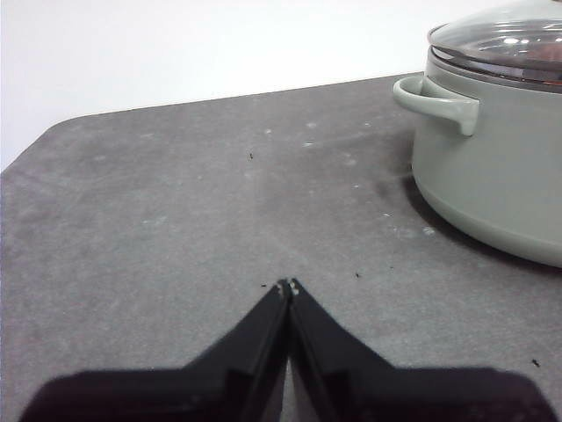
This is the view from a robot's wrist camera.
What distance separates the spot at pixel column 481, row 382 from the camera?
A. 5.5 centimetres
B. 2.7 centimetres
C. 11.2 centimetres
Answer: A
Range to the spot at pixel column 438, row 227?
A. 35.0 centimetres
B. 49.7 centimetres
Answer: A
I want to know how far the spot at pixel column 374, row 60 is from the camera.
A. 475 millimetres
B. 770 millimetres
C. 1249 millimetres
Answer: B
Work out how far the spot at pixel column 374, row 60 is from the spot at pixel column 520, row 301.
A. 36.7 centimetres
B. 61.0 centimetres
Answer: B
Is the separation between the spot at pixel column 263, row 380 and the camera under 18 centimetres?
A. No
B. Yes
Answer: B
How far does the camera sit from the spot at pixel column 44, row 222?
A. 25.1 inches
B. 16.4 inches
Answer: B
